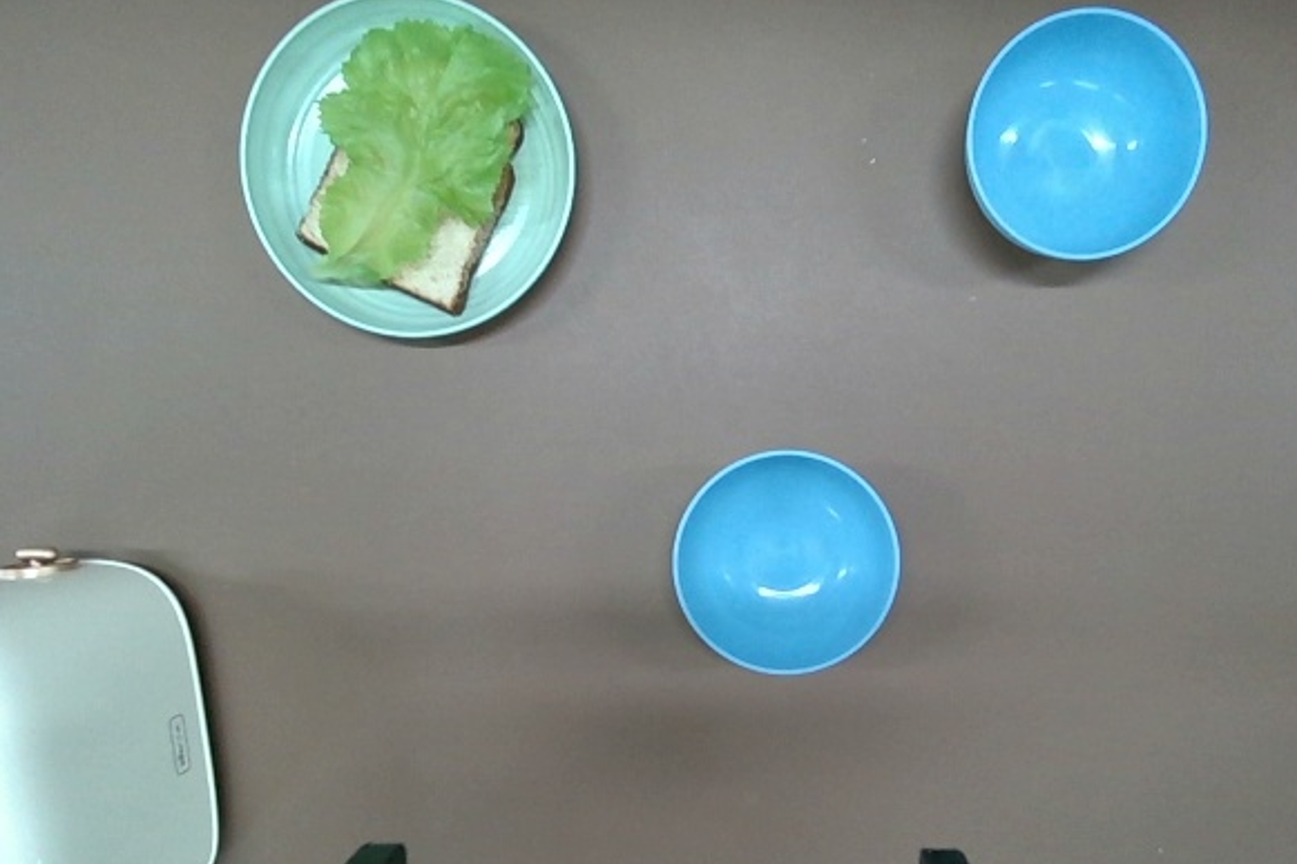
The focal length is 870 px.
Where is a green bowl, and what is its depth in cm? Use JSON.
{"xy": [284, 150], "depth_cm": 52.1}
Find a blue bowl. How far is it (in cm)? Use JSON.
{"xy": [1088, 123], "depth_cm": 51.6}
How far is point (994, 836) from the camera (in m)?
0.591
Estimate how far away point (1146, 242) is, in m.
0.485
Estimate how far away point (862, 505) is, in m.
0.522
